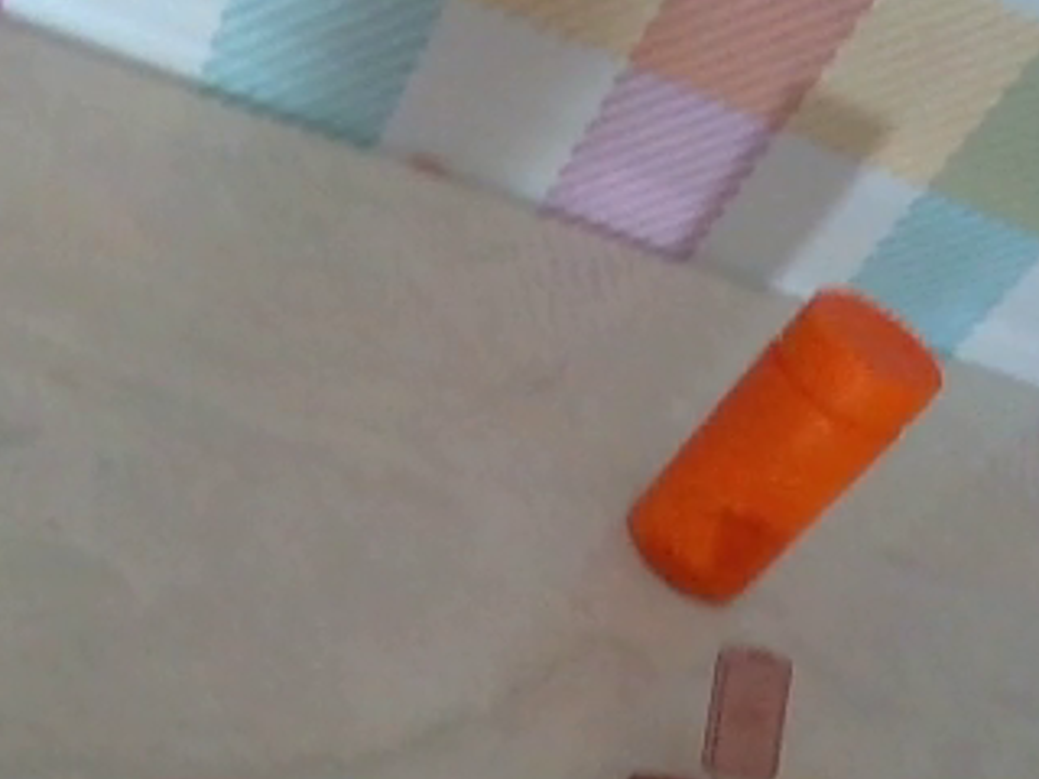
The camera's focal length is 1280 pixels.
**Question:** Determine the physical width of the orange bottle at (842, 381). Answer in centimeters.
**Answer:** Around 4.9 centimeters, I'd say.

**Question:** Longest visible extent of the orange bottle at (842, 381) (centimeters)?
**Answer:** It's 11.5 centimeters long.

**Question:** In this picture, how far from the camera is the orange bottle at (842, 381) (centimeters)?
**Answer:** Roughly 39.7 centimeters from the viewpoint.

